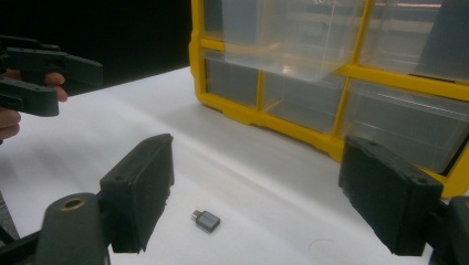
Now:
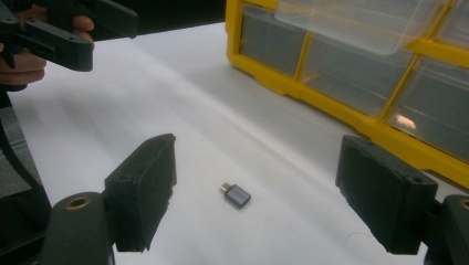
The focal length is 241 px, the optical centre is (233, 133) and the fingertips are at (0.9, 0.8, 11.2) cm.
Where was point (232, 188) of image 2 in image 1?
[202, 214]
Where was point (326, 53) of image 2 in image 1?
[282, 84]
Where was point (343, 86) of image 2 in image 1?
[299, 110]
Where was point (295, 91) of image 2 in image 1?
[259, 119]
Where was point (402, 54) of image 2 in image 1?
[336, 79]
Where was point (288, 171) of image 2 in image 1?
[255, 193]
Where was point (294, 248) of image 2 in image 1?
[262, 262]
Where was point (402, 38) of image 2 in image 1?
[322, 64]
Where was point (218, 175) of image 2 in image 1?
[189, 204]
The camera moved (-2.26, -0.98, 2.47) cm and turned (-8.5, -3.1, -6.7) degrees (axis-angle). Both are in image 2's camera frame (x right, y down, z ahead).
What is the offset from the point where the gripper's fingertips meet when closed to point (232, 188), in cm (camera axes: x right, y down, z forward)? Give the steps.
Match in image 1: (202, 214)
Lens distortion: small
With the camera's turn undone = (202, 214) rotated by (8.5, 3.1, 6.7) degrees = (209, 172)
Parallax in x = 209 - 232 = -23 px
Pixels from centre = 209 - 233 = -24 px
Depth = (focal length * move right - pixels from centre * move ahead) / parallax = (241 * (-2.26) - (-24) * 2.47) / (-23) = (-544.66 - (-59.28)) / (-23) = -485.38 / (-23) = 21.1 cm
Right of the camera = (x - centre x) * depth / focal length = (232 - 233) * 21.1 / 241 = -0.1 cm
Down from the camera = (y - centre y) * depth / focal length = (188 - 133) * 21.1 / 241 = 4.8 cm
Offset = (right, down, depth) - fingertips = (-0.1, 4.8, 21.1) - (0.9, 0.8, 11.2) = (-1.0, 4.0, 9.9) cm
Is that point where the fingertips would close? no
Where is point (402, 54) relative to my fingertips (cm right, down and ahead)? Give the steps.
Match in image 1: (336, 79)
Lens distortion: small
With the camera's turn undone = (336, 79) rotated by (8.5, 3.1, 6.7) degrees = (365, 52)
Parallax in x = 365 - 402 = -37 px
Pixels from centre = 365 - 233 = 132 px
Depth = (focal length * move right - pixels from centre * move ahead) / parallax = (241 * (-2.26) - 132 * 2.47) / (-37) = (-544.66 - 326.04) / (-37) = -870.7 / (-37) = 23.5 cm
Right of the camera ~ 16.6 cm
Down from the camera ~ -7.8 cm
Offset = (right, down, depth) - fingertips = (16.6, -7.8, 23.5) - (0.9, 0.8, 11.2) = (15.7, -8.6, 12.3) cm
Is that point where the fingertips would close? no
